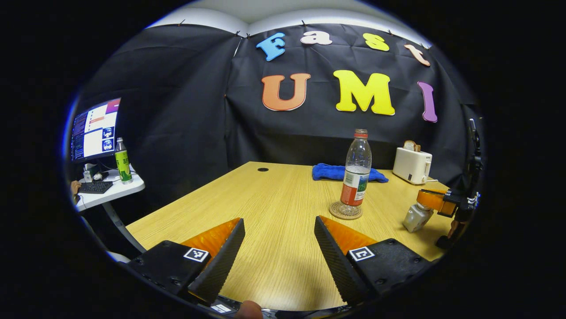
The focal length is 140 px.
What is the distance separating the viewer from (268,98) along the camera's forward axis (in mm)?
746

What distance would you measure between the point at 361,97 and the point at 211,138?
0.883m

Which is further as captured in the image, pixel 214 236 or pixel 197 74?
pixel 197 74

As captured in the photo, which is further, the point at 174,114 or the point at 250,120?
the point at 250,120

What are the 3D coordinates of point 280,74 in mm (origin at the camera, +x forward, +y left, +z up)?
(704, 15, 612)

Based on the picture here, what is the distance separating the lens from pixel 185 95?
0.538m

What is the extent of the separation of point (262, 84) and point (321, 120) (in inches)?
17.64

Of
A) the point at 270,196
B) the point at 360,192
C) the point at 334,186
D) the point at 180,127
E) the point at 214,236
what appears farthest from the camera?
the point at 180,127

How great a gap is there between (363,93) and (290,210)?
0.737m

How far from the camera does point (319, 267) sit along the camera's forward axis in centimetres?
15.1

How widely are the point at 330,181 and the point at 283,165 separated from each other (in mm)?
294

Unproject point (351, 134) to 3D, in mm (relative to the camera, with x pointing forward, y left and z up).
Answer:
(650, -352, 168)

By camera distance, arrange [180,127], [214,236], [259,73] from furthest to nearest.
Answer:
[259,73]
[180,127]
[214,236]

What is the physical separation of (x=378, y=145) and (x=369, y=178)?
0.899ft

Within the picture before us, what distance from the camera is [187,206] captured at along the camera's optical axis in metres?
0.287

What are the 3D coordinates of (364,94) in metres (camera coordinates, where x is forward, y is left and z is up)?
(0.581, -0.440, 0.418)

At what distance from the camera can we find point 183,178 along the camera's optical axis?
0.616 metres

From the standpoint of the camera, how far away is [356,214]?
27.7 centimetres

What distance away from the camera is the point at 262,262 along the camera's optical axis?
16.2cm

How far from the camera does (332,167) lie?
0.610 metres

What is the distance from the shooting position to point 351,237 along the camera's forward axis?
0.092 metres

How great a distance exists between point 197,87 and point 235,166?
0.617 metres

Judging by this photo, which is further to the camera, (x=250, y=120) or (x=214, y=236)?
(x=250, y=120)
